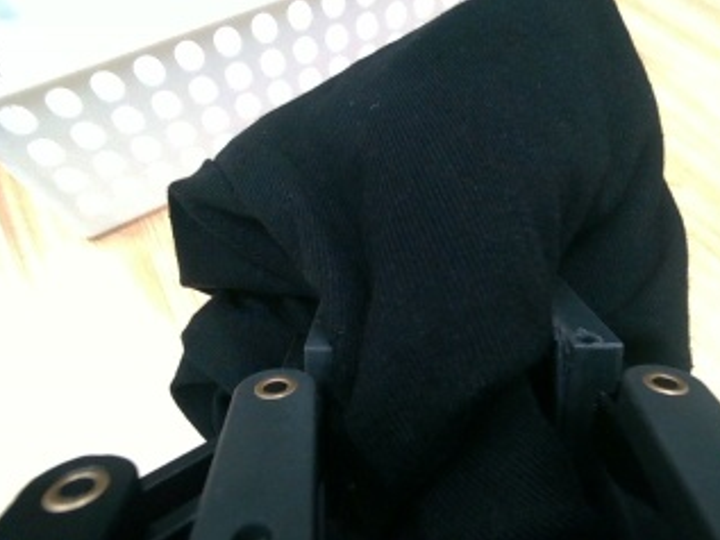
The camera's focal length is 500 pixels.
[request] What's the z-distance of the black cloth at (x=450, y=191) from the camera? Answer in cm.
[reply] 7.4 centimetres
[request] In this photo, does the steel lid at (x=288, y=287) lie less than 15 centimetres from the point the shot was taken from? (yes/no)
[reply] This photo doesn't show any steel lid.
